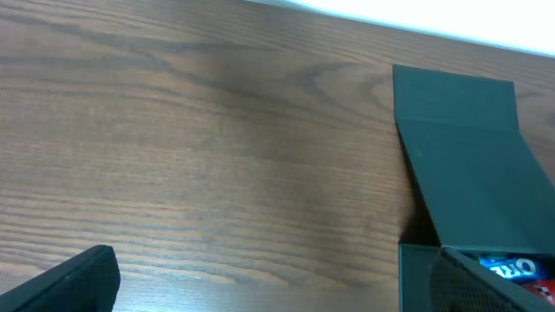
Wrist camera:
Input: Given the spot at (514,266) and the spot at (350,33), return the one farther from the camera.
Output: The spot at (350,33)
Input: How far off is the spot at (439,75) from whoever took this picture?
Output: 487 mm
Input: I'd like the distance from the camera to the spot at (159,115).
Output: 394 mm
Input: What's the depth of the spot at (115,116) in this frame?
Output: 384 mm
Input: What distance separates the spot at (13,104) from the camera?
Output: 362 mm
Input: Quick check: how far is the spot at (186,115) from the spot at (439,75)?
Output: 360 mm
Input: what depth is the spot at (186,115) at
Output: 401 mm
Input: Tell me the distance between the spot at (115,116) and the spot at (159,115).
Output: 49 mm
